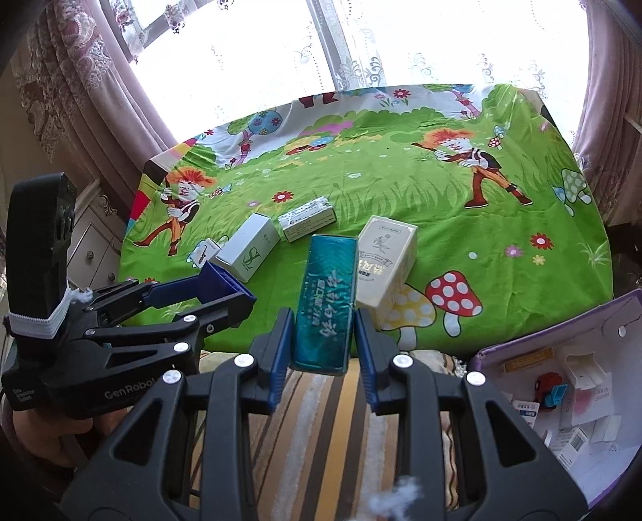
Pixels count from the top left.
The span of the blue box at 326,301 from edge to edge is 25 mm.
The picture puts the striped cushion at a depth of 103 mm.
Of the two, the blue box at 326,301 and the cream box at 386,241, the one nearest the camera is the blue box.
